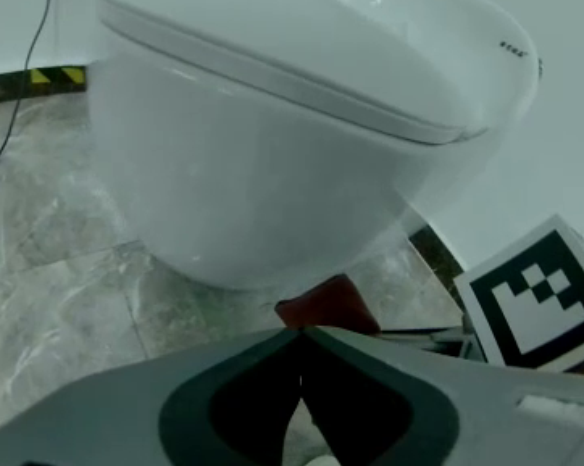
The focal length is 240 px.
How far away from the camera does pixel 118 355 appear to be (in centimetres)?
33.3

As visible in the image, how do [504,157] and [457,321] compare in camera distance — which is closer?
[504,157]

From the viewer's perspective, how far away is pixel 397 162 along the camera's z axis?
0.573 ft

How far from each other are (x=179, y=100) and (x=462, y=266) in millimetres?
838

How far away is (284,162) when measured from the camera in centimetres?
15.1

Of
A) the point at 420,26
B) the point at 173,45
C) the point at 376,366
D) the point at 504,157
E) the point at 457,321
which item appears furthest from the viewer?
the point at 457,321

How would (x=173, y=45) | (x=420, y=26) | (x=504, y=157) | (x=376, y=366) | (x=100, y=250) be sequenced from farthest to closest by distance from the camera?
(x=504, y=157), (x=100, y=250), (x=420, y=26), (x=173, y=45), (x=376, y=366)

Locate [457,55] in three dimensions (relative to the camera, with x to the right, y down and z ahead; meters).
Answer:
(0.272, -0.286, 0.286)

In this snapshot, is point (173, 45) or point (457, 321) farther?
point (457, 321)

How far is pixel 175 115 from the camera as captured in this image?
12.8 cm

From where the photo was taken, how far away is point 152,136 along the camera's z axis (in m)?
0.15

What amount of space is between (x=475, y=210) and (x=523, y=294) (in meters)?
0.68

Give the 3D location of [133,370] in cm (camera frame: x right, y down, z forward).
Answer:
(-5.3, 4.7, 7.0)

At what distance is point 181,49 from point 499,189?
76.0cm

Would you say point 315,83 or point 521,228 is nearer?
point 315,83

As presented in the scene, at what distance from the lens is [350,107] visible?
0.408 ft

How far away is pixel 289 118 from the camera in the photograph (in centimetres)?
12.5

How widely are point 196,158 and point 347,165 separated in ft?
0.34

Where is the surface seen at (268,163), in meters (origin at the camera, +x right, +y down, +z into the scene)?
(-0.015, -0.044, 0.151)

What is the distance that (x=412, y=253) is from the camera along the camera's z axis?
0.76 meters

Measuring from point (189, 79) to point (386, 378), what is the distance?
6.07 inches

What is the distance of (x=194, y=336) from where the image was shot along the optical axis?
40.2cm

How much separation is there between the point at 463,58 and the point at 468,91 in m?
0.06
